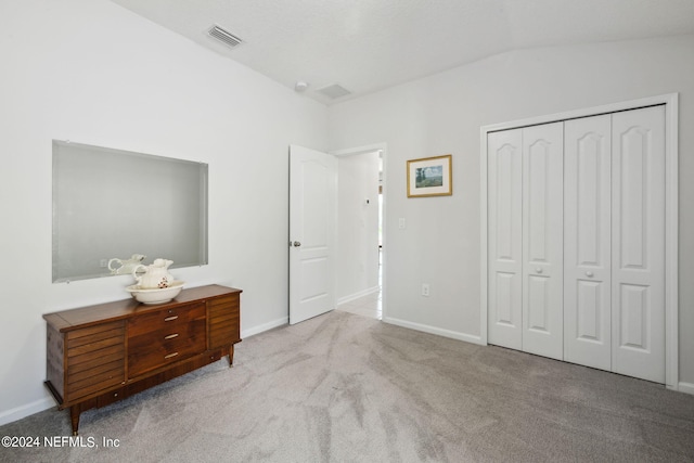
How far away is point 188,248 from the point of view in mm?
2807

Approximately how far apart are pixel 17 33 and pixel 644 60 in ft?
13.8

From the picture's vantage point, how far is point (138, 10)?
241cm

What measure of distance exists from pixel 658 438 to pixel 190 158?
12.2ft

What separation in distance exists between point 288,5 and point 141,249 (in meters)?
2.13

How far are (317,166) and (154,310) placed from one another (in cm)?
245

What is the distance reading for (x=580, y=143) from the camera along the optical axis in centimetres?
263

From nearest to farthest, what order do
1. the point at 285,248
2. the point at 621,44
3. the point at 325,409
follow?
the point at 325,409 < the point at 621,44 < the point at 285,248

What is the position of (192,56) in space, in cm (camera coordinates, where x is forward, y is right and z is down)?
(282, -135, -153)

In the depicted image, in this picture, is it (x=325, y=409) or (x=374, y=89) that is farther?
(x=374, y=89)

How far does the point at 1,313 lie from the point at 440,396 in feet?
9.10

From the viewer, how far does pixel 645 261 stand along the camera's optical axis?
2.39 meters

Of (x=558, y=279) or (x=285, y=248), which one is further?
(x=285, y=248)

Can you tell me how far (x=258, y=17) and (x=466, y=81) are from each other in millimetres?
1991

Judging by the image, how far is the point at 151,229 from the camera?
8.41ft

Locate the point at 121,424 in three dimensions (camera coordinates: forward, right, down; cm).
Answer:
(190, -133, 114)

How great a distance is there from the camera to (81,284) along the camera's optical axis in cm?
220

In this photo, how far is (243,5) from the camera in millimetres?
2314

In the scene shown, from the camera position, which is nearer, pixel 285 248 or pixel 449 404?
pixel 449 404

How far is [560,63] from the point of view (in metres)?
2.69

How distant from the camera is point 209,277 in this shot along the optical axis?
2957 millimetres

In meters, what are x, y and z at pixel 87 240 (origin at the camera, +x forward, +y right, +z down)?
(2.23, -1.80, 0.06)

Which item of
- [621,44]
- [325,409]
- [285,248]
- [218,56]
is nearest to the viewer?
[325,409]
